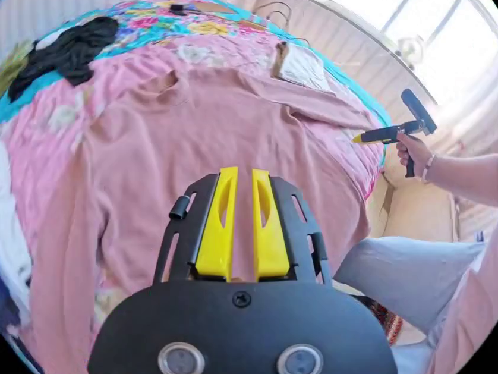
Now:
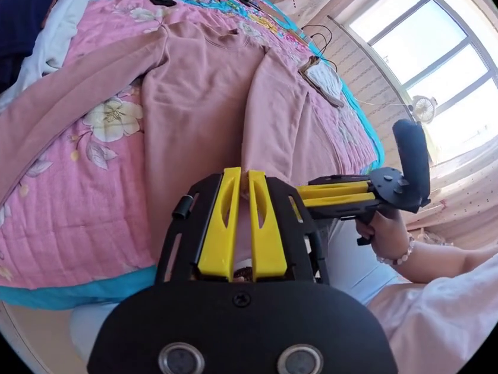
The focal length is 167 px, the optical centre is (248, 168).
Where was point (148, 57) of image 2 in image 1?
[89, 221]
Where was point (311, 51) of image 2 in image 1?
[274, 34]
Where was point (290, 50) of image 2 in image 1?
[251, 51]
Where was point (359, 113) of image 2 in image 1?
[351, 85]
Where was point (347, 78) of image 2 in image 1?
[320, 43]
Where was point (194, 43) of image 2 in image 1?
[127, 146]
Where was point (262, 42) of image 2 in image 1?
[215, 63]
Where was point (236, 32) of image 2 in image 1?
[176, 76]
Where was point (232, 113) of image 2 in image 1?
hidden
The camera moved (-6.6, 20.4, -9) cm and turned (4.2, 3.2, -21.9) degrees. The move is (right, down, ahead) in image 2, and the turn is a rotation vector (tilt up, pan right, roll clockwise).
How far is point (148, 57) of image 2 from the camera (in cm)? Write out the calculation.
In image 1: (89, 221)
Lens distortion: too large to triangulate
Depth by eye ~ 24.3 cm
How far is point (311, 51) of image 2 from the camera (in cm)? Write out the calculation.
In image 1: (274, 34)
Lens distortion: too large to triangulate
Depth by eye ~ 103.7 cm
